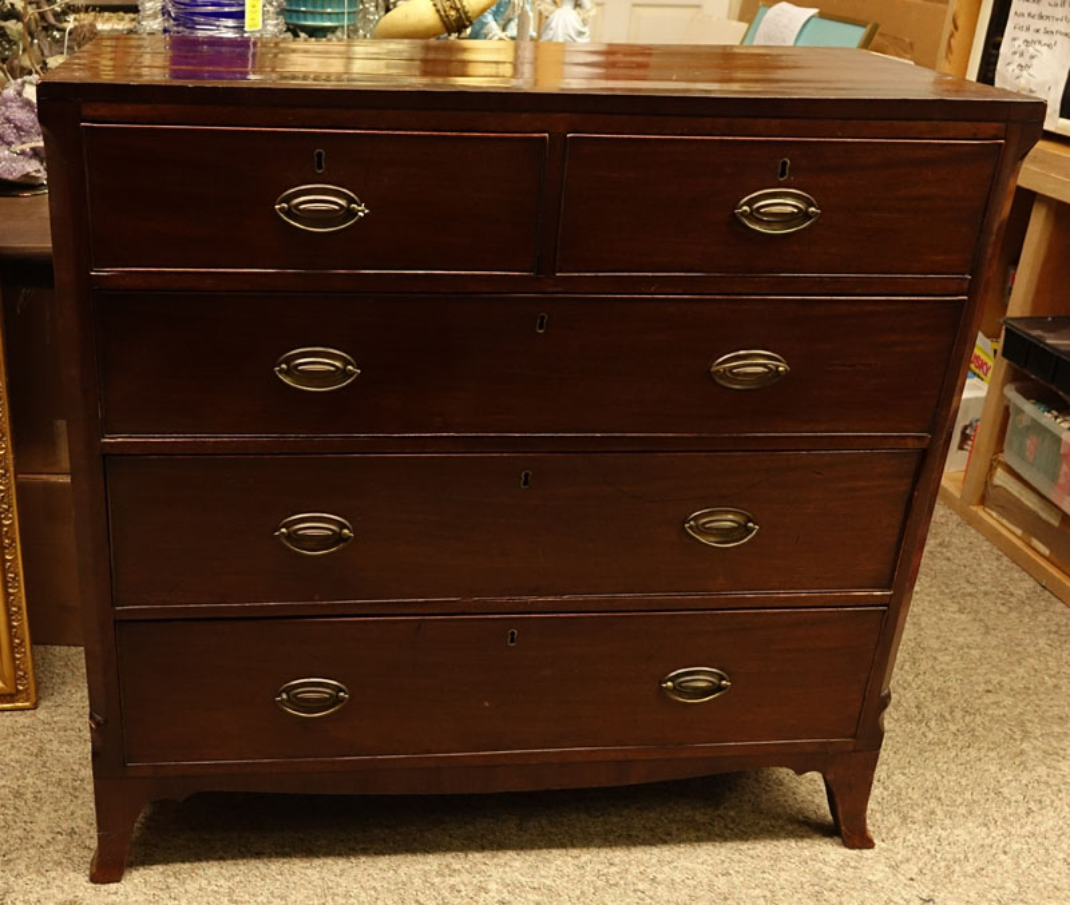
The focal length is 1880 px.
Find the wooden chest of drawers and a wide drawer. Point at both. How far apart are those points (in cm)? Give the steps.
Wooden chest of drawers: at (508, 405), depth ≈ 218.2 cm
Wide drawer: at (518, 366), depth ≈ 216.4 cm
Difference in the image plane ≈ 4.6 cm
Depth difference = 218.2 - 216.4 = 1.8 cm
Straight-line distance = √(difference in the image plane² + depth difference²) = √(4.6² + 1.8²) = 4.9 cm
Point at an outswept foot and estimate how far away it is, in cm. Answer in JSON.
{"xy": [114, 826], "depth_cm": 236.0}
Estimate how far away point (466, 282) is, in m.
2.11
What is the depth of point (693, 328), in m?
2.17
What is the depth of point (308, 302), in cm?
210.4
